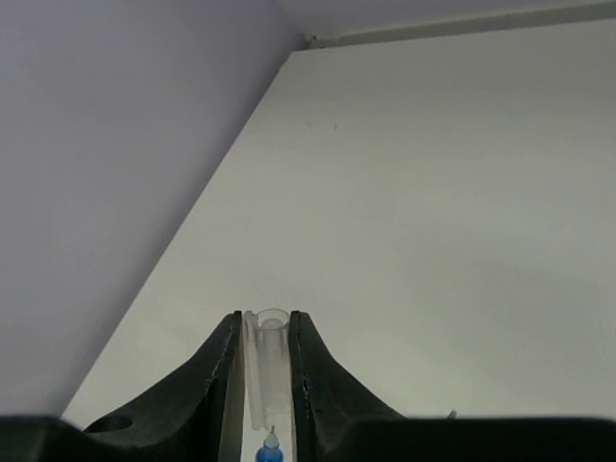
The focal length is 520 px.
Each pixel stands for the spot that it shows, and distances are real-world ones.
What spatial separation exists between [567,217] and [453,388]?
0.158m

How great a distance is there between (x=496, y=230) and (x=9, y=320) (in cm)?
55.3

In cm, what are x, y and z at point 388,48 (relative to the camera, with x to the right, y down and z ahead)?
(10.0, -22.8, 66.5)

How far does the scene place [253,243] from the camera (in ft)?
1.978

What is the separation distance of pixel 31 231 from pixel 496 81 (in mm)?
545

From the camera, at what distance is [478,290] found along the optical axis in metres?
0.412

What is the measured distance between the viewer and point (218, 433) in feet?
0.264

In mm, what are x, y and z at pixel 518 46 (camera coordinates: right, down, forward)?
(212, -185, 536)

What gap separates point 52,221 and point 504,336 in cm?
52.3

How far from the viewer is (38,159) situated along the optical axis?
23.56 inches

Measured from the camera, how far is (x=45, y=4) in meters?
0.581

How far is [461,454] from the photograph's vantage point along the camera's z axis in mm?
31

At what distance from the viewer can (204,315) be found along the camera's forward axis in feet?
1.915

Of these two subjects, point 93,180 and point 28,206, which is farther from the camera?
point 93,180

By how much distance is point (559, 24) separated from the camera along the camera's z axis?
551 mm

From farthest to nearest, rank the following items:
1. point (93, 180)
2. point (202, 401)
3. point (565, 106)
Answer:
point (93, 180) → point (565, 106) → point (202, 401)

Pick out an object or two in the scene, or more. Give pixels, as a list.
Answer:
- clear pen cap [269,360]

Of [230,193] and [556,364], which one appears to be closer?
[556,364]
